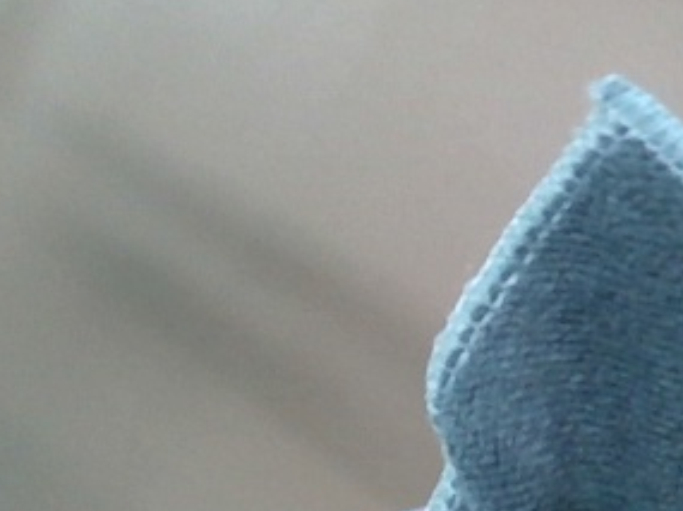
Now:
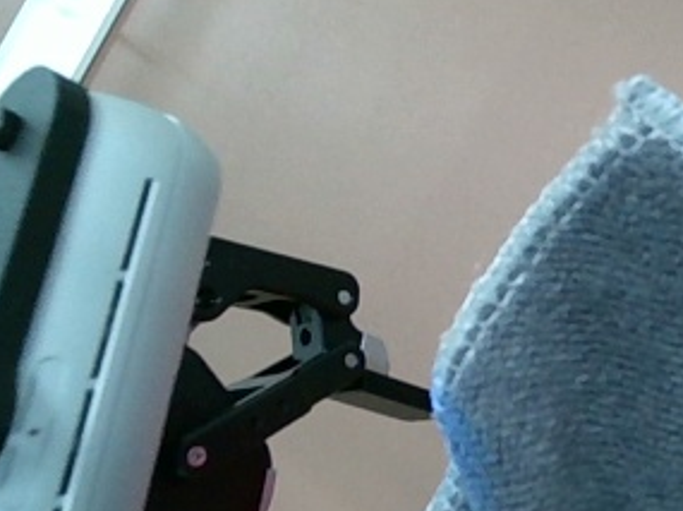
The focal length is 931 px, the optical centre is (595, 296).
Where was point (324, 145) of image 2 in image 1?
[226, 44]
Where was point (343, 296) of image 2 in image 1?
moved
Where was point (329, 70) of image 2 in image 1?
out of view
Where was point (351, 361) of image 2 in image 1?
moved
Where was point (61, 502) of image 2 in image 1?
moved
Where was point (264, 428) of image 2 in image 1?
moved
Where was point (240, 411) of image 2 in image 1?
moved
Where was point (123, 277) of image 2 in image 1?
moved
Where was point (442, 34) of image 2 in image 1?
out of view
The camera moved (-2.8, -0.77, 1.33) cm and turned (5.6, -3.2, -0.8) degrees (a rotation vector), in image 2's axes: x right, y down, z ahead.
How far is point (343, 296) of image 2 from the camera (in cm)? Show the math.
Same point in image 1: it moved, so can't triangulate
Depth ≈ 30.5 cm
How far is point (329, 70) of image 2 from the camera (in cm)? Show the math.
Same point in image 1: out of view, so can't triangulate
Depth ≈ 70.6 cm
